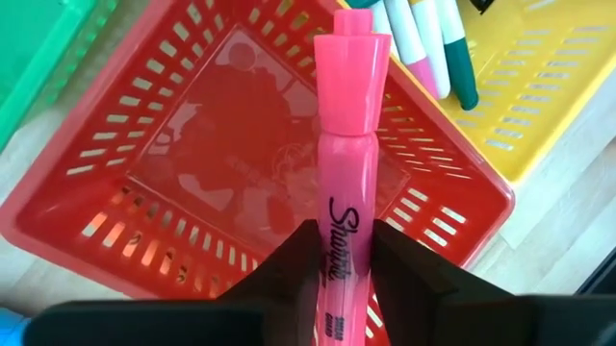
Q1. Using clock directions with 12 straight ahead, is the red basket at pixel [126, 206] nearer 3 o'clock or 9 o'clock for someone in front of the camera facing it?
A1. 3 o'clock

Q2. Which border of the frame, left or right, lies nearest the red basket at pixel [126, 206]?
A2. Left

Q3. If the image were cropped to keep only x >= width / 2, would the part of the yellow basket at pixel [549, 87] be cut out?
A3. No

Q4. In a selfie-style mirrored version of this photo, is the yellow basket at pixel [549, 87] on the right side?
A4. No

